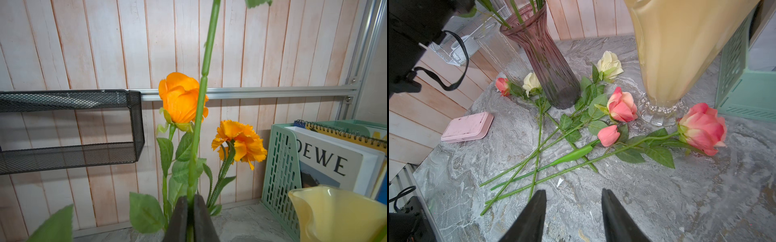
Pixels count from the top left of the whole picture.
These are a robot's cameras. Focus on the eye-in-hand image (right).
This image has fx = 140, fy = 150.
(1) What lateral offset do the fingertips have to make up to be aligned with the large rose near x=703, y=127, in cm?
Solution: Roughly 19.0 centimeters right.
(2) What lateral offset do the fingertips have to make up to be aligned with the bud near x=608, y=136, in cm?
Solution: Roughly 6.6 centimeters right.
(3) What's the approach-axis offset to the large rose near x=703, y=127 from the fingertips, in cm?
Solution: 11.3 centimeters more.
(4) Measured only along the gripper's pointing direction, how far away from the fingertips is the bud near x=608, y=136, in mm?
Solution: Roughly 167 millimeters ahead of the tips.
